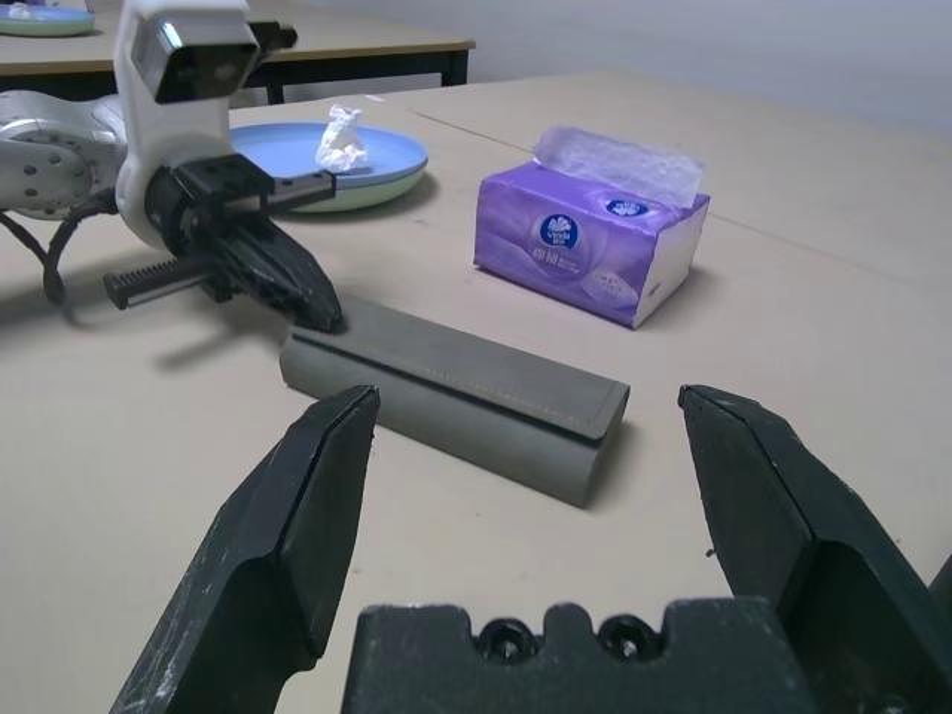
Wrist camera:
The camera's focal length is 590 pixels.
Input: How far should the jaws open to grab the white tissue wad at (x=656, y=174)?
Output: Close to 1.0 in.
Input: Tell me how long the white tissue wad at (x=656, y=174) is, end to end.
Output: 4.2 in end to end.
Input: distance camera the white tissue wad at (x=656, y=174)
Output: Close to 13.7 in.
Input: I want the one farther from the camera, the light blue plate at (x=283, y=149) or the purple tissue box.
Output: It's the light blue plate.
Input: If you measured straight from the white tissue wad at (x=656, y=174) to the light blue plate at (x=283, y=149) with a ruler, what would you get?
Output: I get 14.6 in.
